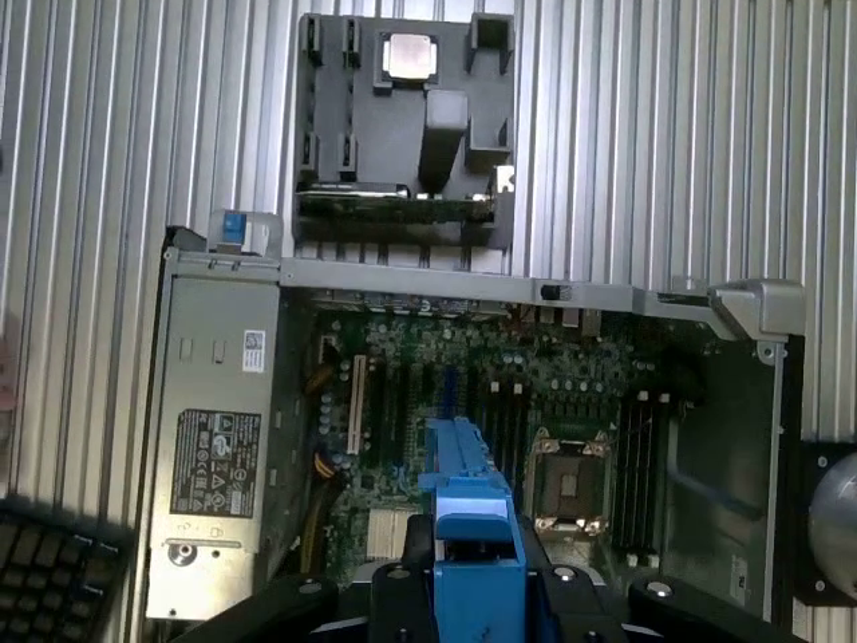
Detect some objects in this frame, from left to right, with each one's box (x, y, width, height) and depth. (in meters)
- black keyboard: [0, 508, 126, 135]; 0.439 m
- green motherboard: [309, 307, 347, 277]; 0.482 m

